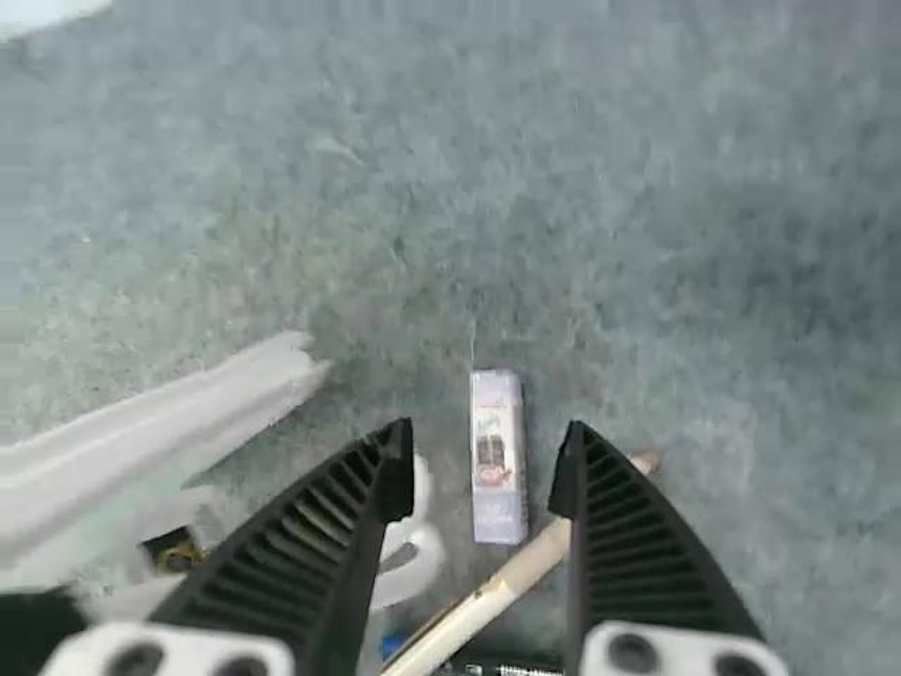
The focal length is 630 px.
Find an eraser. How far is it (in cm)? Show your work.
Pixel: (496, 390)
Endpoints: (497, 370), (500, 542)
Span in the image = √((500 − 497)² + (542 − 370)²) = 172 px
True span ≈ 6.1 cm
Distance from the camera = focal length × true span ÷ span in the image = 630 × 6.1 ÷ 172 = 22.3 cm
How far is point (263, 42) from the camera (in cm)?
34.0
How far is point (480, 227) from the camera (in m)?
0.266
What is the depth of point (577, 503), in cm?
10.8
